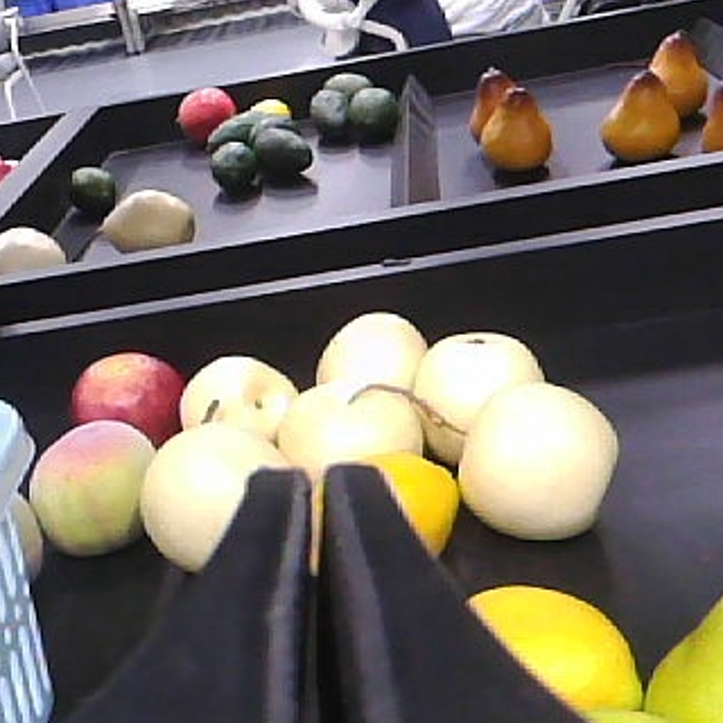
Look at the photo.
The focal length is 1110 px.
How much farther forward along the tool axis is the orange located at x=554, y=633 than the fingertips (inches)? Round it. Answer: The orange located at x=554, y=633 lies ahead of the gripper tips, along the gripper axis, by 10 in.
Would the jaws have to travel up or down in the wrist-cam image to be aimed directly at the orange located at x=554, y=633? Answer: In the camera picture, the jaws need to travel toward the orange located at x=554, y=633 by going down.
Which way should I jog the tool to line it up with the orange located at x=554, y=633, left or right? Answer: For alignment with the orange located at x=554, y=633, the direction of travel is right.
